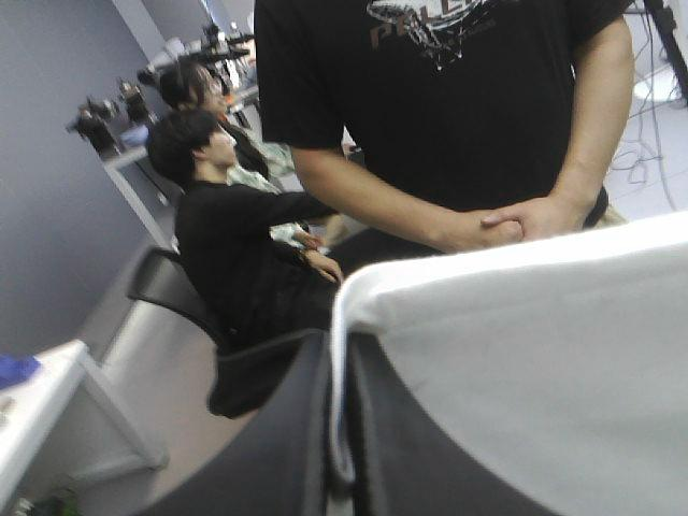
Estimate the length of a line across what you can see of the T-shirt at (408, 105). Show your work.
Physical span ≈ 46.2 cm
Edges: (261, 105), (571, 105)
Span in the image = 571 − 261 = 310 px
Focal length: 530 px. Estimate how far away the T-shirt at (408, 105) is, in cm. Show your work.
Distance = focal length × physical span / span in the image = 530 × 46.2 / 310 = 79.0 cm
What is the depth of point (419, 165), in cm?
81.4
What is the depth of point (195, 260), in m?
1.424
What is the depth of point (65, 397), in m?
1.566
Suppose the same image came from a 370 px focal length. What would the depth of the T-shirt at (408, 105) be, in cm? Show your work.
Distance = focal length × physical span / span in the image = 370 × 46.2 / 310 = 55.1 cm
